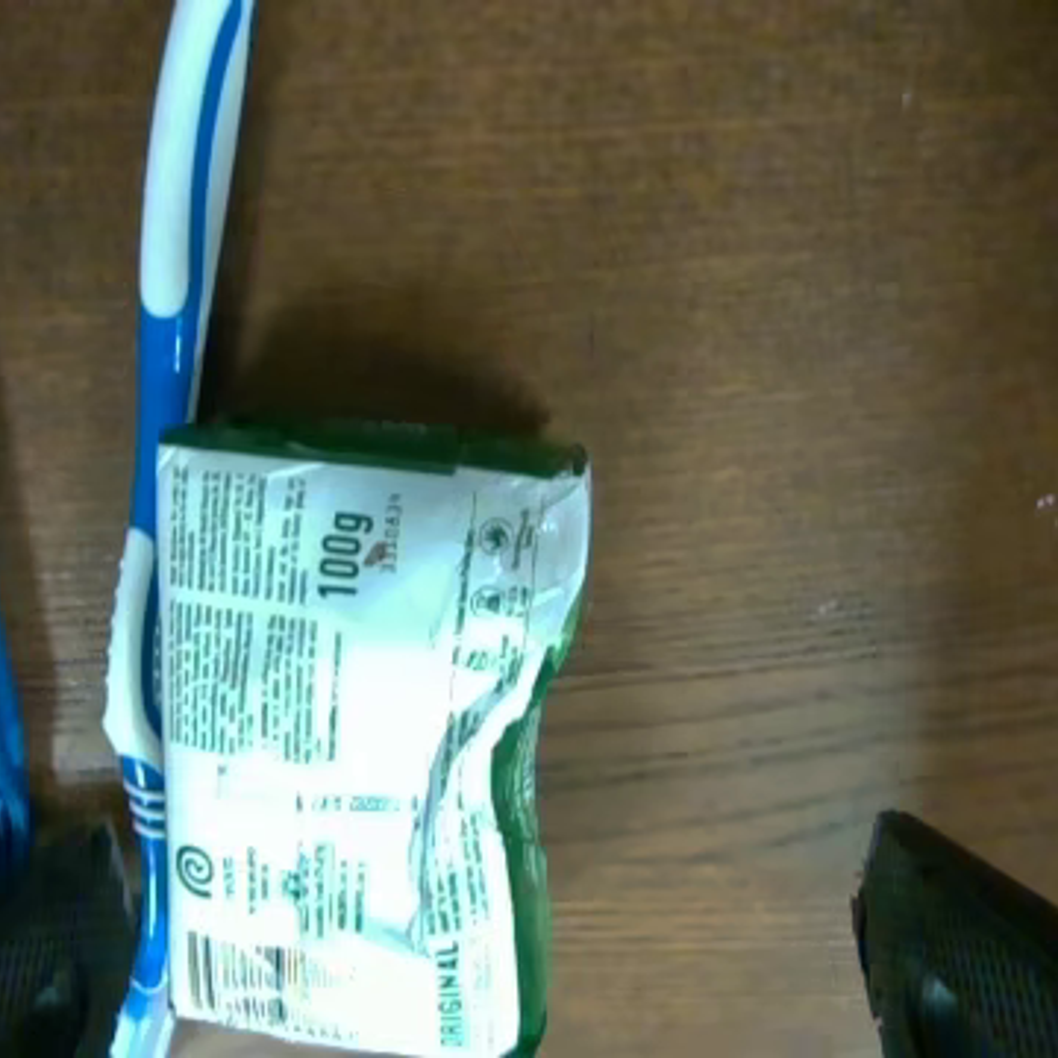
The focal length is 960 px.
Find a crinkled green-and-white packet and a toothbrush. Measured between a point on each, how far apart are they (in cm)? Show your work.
Crinkled green-and-white packet: pixel (371, 545), depth ≈ 11.7 cm
Toothbrush: pixel (189, 60), depth ≈ 12.4 cm
Offset across the image ≈ 6.8 cm
Depth offset = 12.4 - 11.7 = 0.7 cm
Distance = sqrt(offset across the image^2 + depth offset^2) = sqrt(6.8^2 + 0.7^2) = 6.8 cm
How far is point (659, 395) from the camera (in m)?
0.141
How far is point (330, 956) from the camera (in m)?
0.129
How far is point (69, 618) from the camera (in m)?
0.154
